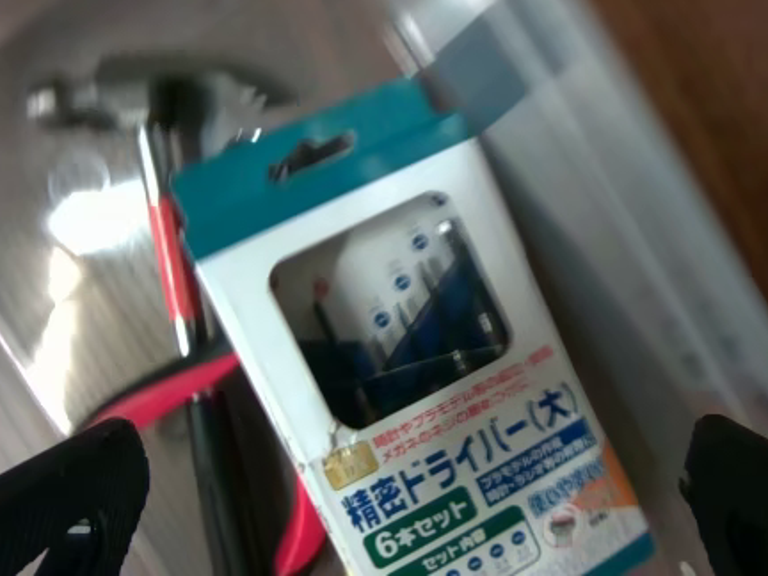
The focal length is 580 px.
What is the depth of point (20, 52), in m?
0.179
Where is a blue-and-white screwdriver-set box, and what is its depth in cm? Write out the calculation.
Location: (352, 244)
Edges: (275, 426), (545, 306)
Size in the image = sqrt((545 - 275)^2 + (426 - 306)^2) = 295 px
Actual size ≈ 7.3 cm
Distance from the camera = focal length * actual size / size in the image = 580 * 7.3 / 295 = 14.4 cm
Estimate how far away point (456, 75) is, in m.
0.172
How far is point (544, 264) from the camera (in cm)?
17.5
